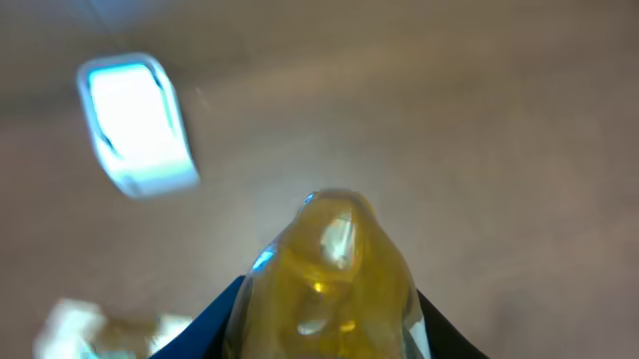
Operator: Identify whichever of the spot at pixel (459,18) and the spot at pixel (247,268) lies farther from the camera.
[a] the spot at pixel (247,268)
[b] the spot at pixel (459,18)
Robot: [b]
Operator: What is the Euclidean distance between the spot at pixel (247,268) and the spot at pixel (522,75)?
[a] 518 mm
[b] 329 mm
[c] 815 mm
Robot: [a]
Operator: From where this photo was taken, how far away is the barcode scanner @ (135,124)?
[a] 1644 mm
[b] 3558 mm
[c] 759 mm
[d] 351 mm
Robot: [d]
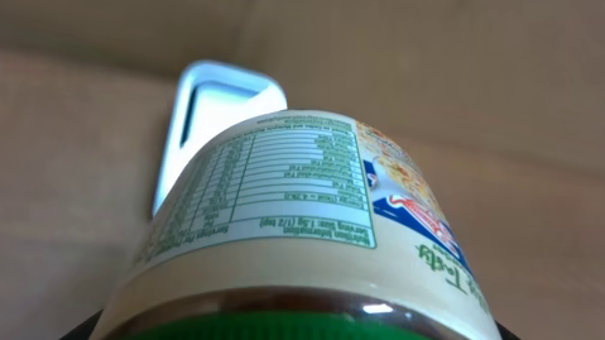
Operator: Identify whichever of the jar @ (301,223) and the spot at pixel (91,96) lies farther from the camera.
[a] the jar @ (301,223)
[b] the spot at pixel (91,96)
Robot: [b]
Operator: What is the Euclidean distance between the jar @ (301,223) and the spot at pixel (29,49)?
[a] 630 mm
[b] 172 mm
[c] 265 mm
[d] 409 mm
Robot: [d]
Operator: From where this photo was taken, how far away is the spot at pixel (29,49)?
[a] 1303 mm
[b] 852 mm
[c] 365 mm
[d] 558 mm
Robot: [c]
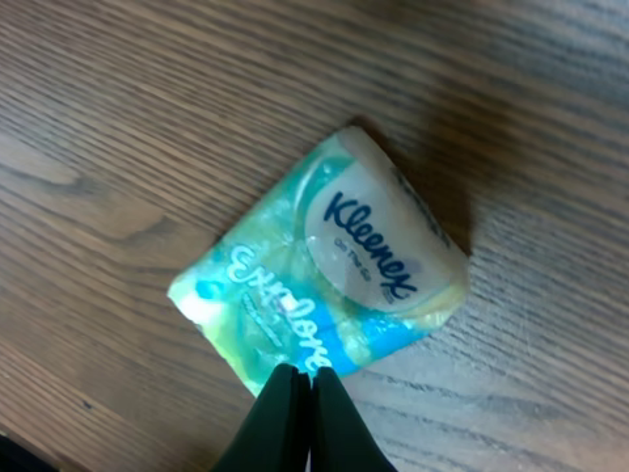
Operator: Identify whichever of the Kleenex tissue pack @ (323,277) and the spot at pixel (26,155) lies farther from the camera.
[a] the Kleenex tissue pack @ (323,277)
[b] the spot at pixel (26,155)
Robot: [b]
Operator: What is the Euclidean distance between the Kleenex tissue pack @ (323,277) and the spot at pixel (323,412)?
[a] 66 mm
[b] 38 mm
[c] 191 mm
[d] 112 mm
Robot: [b]
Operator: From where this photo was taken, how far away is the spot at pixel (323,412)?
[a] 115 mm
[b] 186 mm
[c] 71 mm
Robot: [c]
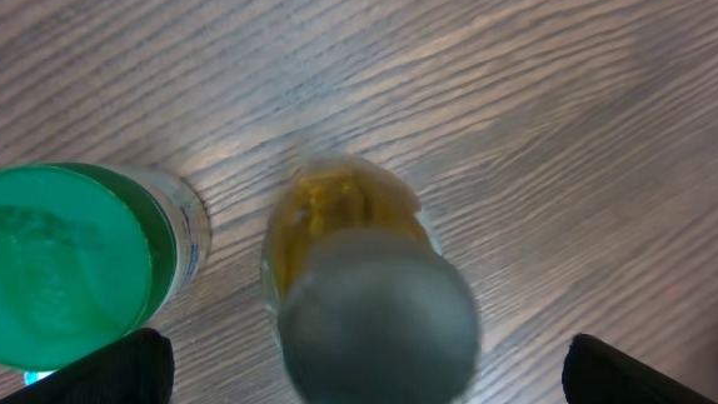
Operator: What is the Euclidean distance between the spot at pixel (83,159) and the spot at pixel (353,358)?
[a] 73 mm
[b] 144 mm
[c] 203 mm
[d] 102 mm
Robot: [c]
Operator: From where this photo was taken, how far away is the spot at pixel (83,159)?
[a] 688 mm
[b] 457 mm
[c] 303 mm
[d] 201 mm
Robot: [d]
